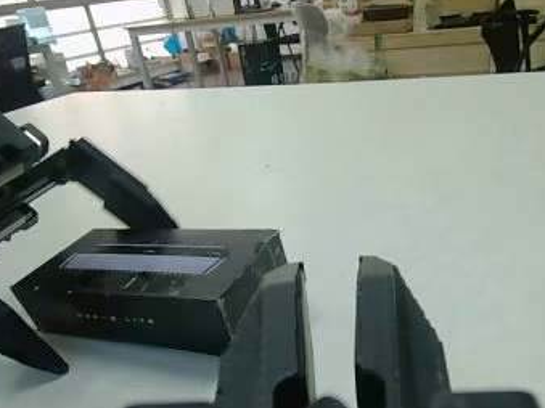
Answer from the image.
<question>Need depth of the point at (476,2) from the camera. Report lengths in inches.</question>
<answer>97.9</answer>
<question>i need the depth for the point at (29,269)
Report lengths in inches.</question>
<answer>11.8</answer>
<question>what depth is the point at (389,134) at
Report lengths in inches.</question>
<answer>17.8</answer>
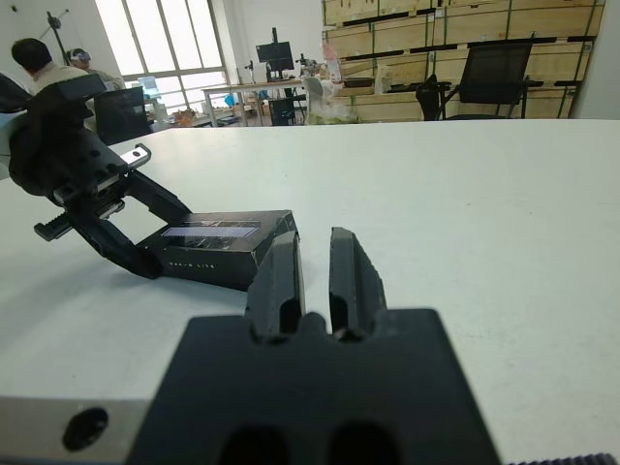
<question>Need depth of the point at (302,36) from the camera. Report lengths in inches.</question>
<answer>134.7</answer>
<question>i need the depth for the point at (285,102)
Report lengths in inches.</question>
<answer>137.6</answer>
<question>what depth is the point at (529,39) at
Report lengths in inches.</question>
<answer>76.0</answer>
